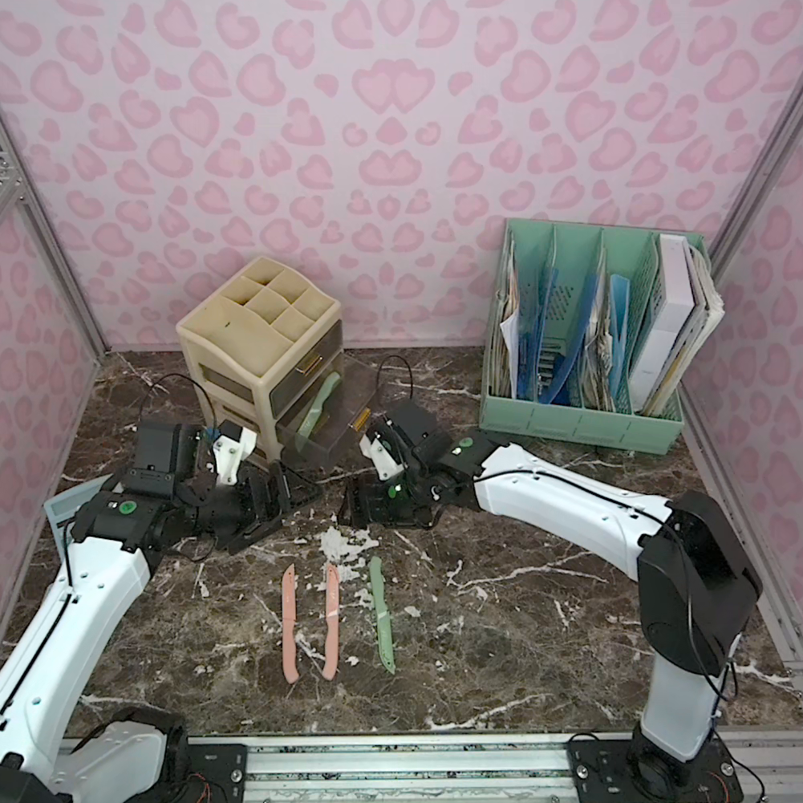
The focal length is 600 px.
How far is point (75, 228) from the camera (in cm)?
106.7
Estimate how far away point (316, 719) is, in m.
0.797
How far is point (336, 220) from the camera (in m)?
1.066
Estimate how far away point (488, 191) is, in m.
1.019
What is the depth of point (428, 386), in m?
1.170
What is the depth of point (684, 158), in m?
0.970
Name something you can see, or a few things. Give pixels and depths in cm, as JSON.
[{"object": "white book in rack", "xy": [685, 306], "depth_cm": 93.7}, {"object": "blue folders in rack", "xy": [536, 307], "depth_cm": 98.6}, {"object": "green file organizer rack", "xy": [590, 326], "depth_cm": 95.1}, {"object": "aluminium mounting rail", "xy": [496, 780], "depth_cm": 76.0}]
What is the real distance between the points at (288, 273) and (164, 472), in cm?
45.4
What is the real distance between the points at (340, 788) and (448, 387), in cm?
68.8
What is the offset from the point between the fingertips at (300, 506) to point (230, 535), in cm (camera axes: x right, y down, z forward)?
-7.3, 2.0, -7.3
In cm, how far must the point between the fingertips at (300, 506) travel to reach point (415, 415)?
19.3
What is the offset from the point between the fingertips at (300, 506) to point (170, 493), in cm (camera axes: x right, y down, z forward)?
-11.6, -4.2, -15.8
